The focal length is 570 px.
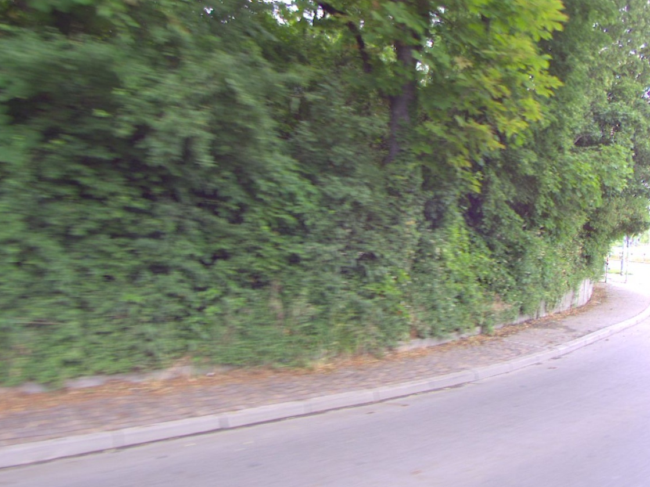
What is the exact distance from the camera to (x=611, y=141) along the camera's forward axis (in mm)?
14343

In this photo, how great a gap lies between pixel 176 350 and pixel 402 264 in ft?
13.4

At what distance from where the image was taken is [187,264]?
6.31m

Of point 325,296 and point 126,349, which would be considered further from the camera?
point 325,296

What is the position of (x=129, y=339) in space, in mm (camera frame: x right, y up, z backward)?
(-2050, -975, -5800)

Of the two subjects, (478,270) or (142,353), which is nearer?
(142,353)

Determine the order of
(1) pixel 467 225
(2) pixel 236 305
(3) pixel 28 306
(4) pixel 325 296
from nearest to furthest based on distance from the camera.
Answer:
(3) pixel 28 306 < (2) pixel 236 305 < (4) pixel 325 296 < (1) pixel 467 225

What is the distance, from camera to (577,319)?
530 inches

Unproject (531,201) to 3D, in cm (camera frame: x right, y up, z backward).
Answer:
(452, 88, -1328)

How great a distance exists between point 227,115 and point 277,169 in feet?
3.91

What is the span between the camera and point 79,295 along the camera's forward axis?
5760mm

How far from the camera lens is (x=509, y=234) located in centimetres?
1272

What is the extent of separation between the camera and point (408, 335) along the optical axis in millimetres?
8715

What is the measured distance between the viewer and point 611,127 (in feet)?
58.5

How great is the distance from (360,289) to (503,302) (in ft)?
15.8

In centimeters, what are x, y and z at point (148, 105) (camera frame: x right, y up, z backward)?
(-154, 115, -487)

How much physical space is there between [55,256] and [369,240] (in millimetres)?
4321

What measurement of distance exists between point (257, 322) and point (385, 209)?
2743 mm

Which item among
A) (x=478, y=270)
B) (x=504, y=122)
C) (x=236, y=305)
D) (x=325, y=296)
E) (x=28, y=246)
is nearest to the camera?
(x=28, y=246)

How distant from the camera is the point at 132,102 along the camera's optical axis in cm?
475

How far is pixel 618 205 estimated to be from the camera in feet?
57.8

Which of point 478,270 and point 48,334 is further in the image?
point 478,270

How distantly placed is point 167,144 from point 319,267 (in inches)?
128
